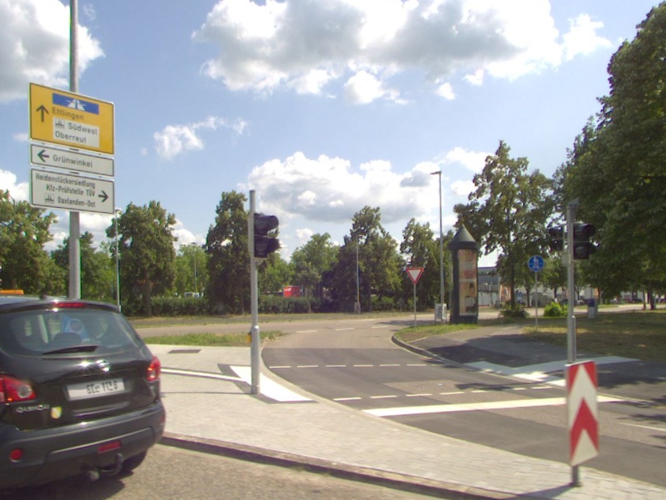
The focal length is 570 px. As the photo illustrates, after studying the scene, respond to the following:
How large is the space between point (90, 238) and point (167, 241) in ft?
28.7

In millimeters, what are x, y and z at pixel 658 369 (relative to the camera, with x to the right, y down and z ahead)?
(7051, 2504, 12586)

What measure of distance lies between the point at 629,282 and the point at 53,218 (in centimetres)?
4000

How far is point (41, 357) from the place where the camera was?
3.76 meters

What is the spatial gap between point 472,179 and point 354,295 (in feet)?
101

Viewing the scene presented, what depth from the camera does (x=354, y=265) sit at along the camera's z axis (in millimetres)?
68505

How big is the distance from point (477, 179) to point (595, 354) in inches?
999

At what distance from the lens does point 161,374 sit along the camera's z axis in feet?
15.6

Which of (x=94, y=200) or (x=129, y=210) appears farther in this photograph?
(x=129, y=210)

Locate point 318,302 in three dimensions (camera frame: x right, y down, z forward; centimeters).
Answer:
(-183, 650, 7274)

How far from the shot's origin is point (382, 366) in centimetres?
1423

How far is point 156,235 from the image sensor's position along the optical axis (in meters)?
47.8

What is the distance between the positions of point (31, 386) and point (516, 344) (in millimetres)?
16823

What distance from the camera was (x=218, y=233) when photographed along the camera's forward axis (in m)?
54.2

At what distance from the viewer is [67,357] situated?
3.97 meters

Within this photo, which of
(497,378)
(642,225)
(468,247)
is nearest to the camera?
(497,378)

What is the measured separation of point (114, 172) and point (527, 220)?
94.0 feet

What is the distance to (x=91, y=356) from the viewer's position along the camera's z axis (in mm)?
3992

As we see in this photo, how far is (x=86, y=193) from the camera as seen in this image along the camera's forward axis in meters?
12.9

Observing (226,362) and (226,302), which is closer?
(226,362)

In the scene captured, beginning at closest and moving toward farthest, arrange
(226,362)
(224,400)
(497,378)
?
1. (224,400)
2. (497,378)
3. (226,362)

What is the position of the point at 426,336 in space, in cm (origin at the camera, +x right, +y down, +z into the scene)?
(376, 337, 2322)
